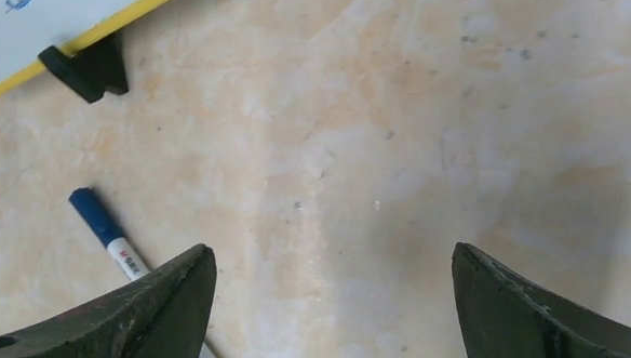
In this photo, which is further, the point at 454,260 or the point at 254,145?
the point at 254,145

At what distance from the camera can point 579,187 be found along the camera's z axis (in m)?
0.144

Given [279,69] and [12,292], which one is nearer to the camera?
[279,69]

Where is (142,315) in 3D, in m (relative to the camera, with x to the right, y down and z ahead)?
(-0.034, 0.027, 0.094)

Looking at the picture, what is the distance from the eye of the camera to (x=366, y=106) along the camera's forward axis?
182mm

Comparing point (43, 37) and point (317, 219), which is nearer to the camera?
point (317, 219)

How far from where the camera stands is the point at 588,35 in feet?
0.465

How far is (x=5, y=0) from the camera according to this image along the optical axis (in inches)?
8.68

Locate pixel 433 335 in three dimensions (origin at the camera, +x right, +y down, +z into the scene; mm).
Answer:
(44, 58, 170)

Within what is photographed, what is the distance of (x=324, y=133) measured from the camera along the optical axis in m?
0.192

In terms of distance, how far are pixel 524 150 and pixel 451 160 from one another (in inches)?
0.99

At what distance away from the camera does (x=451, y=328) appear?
0.166 m

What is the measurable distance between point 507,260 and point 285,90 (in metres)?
0.112

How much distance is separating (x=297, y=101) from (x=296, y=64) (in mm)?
15

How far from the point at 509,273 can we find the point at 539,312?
0.026 metres

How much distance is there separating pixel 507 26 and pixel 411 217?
0.245 ft

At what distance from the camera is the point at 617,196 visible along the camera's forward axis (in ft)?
0.453

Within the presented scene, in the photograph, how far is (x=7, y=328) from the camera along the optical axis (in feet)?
1.055

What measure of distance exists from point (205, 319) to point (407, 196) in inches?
3.29

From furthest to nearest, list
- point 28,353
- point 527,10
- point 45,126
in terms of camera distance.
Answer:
point 45,126 > point 527,10 > point 28,353

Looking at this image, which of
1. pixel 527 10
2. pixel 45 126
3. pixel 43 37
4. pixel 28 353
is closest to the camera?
pixel 28 353

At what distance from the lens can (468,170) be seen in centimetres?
16.2

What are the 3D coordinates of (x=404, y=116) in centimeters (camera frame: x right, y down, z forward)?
(3.4, -2.3, 17.4)
